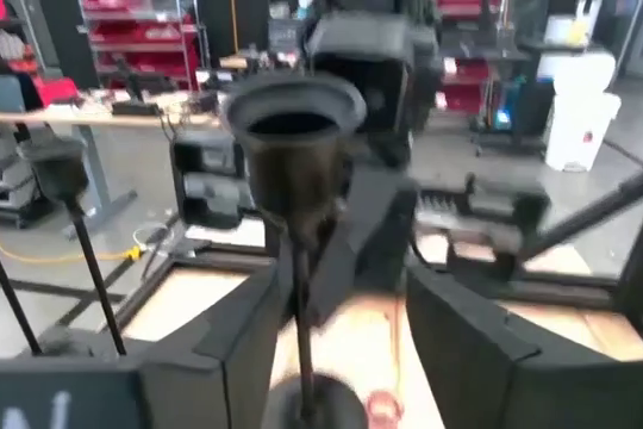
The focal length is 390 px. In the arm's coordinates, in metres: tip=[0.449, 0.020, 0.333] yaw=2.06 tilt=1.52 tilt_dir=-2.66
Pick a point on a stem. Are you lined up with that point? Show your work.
Stem: at (301, 312)
Where the gripper would land if lowered straight down: (345, 285)
Error right in the image ≈ -0.013 m
Error up in the image ≈ 0.016 m, after correcting for the viewing angle (in raw pixels, the point is below the landing spot)
Image right, in the arm's axes = (cos(yaw), sin(yaw)) = (cos(2.06), sin(2.06)) = (-0.470, 0.883)
Image up, in the arm's axes = (-sin(yaw), cos(yaw)) = (-0.883, -0.470)
Move = error right × image right + error up × image up = -0.013 × (-0.470, 0.883) + 0.016 × (-0.883, -0.470) = (-0.008, -0.019) m
New position = tip + move = (0.449, 0.020) + (-0.008, -0.019) = (0.441, 0.001) m
Distance to move = √((-0.008)² + (-0.019)²) = 0.021 m
Lined up (within 0.02 m)? 0.021 ≥ 0.02, so no
